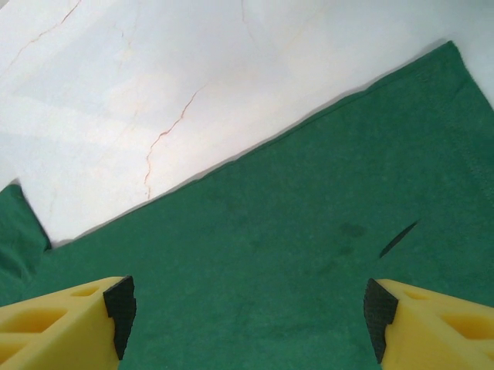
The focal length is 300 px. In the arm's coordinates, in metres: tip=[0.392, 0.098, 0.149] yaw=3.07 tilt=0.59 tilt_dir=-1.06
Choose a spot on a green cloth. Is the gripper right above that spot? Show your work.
Green cloth: at (251, 262)
Where the gripper would land: (312, 234)
Offset right in the picture ≈ -0.046 m
Offset up in the picture ≈ -0.024 m
Picture right, in the arm's axes = (cos(yaw), sin(yaw)) = (cos(3.07), sin(3.07)) = (-0.997, 0.072)
Picture up, in the arm's axes = (-sin(yaw), cos(yaw)) = (-0.072, -0.997)
Move = offset right * picture right + offset up * picture up = -0.046 * (-0.997, 0.072) + (-0.024) * (-0.072, -0.997) = (0.048, 0.021) m
Goal = tip + move = (0.392, 0.098) + (0.048, 0.021) = (0.440, 0.119) m
Distance to move = sqrt(0.048^2 + 0.021^2) = 0.052 m
Lined up (within 0.02 m)? 0.052 >= 0.02, so no
